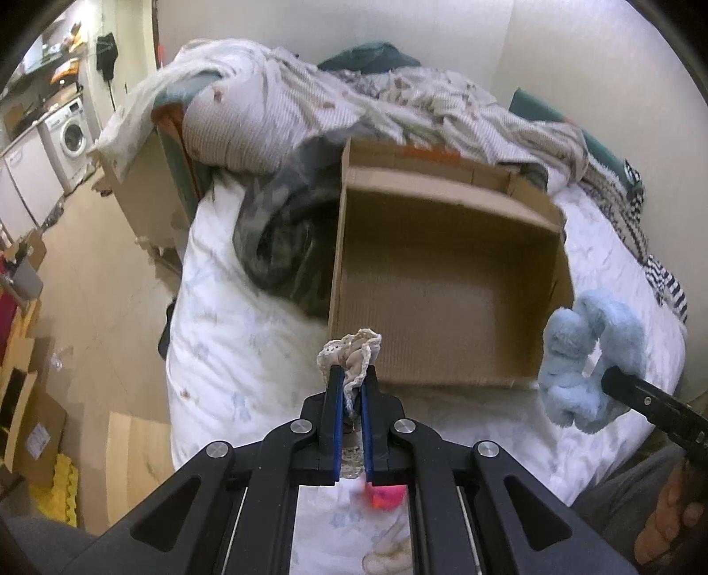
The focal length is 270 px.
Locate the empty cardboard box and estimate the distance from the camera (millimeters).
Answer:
(443, 283), 343 millimeters

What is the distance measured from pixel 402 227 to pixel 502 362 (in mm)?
215

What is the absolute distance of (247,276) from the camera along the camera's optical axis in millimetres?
343

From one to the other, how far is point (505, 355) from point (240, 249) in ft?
1.219

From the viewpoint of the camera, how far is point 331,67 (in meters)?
0.976

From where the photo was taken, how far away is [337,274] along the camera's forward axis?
0.230 m

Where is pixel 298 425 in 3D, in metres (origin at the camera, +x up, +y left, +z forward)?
(-0.039, 0.017, 0.078)

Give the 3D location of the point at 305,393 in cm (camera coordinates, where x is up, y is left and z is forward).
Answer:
(-9.7, 4.8, 27.2)

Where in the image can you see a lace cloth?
(352, 350)

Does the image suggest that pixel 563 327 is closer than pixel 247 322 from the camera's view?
Yes

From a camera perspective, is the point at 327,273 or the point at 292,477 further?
the point at 327,273

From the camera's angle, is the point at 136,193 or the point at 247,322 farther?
the point at 136,193

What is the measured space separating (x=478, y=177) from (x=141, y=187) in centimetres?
86.2

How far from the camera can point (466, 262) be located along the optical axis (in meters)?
0.357

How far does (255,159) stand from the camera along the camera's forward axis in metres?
0.408

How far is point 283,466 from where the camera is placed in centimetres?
6.1

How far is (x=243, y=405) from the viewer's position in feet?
0.844

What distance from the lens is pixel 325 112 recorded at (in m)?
0.458

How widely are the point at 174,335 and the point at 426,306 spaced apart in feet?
1.082
